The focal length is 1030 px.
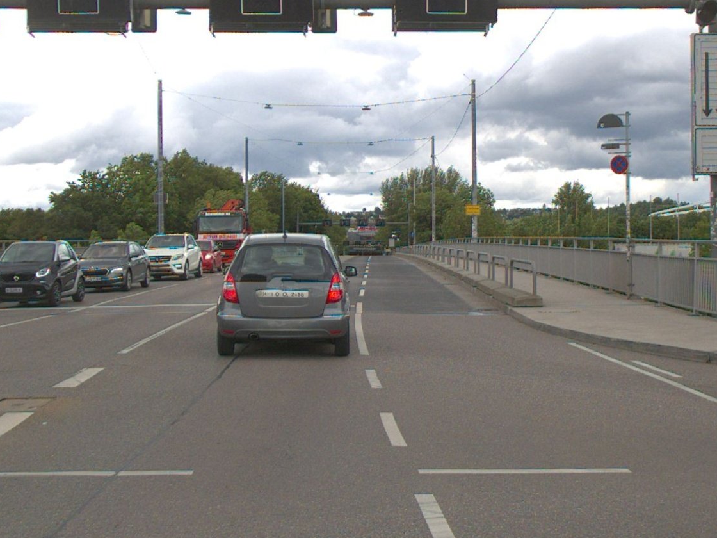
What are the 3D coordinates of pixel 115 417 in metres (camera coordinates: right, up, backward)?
(-2.16, -1.26, -9.31)

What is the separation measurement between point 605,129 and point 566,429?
1548 cm

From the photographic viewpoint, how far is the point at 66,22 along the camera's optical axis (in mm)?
18035

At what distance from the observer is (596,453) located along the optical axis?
25.5 ft

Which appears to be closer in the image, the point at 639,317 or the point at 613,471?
the point at 613,471

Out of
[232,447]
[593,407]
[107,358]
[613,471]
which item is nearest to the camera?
[613,471]

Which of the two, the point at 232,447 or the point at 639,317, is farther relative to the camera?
the point at 639,317

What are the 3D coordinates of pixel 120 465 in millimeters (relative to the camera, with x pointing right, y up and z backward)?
(-1680, -1323, -7413)

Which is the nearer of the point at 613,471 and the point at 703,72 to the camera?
the point at 613,471

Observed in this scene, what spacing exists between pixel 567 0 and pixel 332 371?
921 centimetres

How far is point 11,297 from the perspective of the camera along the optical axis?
24.7m

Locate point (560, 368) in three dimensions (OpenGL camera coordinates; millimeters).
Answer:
(2504, -1174, -12790)

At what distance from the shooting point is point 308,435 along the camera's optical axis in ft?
28.0

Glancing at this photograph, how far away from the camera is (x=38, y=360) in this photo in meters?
13.5

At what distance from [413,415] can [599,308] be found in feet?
39.9

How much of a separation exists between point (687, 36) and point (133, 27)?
392 inches

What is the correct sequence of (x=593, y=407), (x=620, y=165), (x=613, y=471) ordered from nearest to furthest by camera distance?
(x=613, y=471), (x=593, y=407), (x=620, y=165)

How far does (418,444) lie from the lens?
810 cm

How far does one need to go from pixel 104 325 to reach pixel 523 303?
8.66 m

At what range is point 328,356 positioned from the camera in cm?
1380

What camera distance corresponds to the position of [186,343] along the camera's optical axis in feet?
50.9

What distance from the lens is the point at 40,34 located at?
19.0 m

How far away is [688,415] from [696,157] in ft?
31.3
